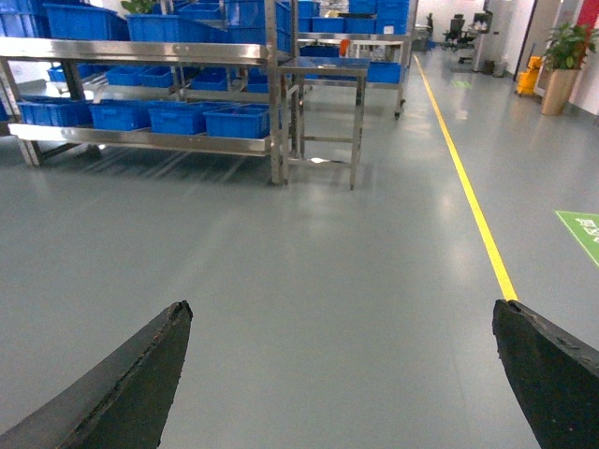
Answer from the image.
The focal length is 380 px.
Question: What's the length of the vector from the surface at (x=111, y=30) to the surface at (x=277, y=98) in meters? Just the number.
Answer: 1.06

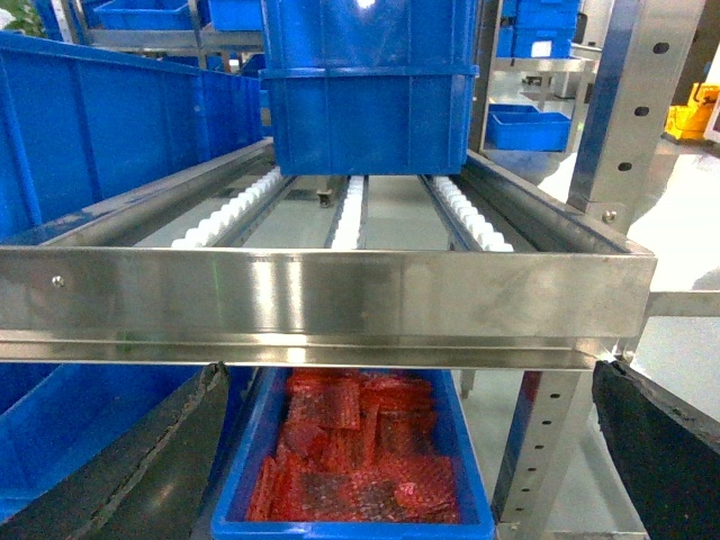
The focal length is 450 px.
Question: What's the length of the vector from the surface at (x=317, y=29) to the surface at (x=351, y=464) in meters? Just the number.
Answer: 0.70

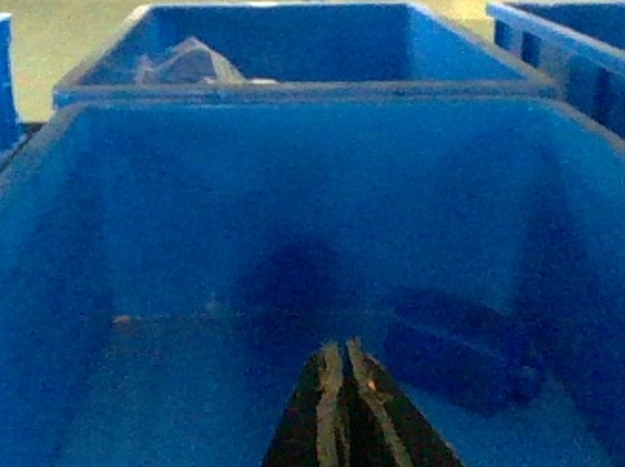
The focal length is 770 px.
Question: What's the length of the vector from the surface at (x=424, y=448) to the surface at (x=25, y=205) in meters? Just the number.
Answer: 0.31

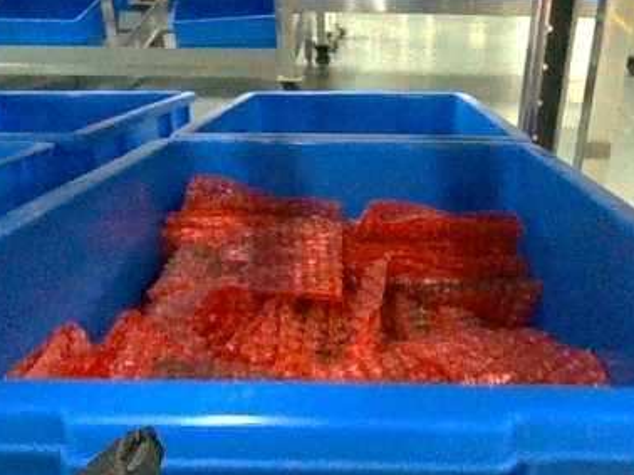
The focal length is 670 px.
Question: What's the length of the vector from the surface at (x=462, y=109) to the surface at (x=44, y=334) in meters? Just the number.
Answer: 0.77

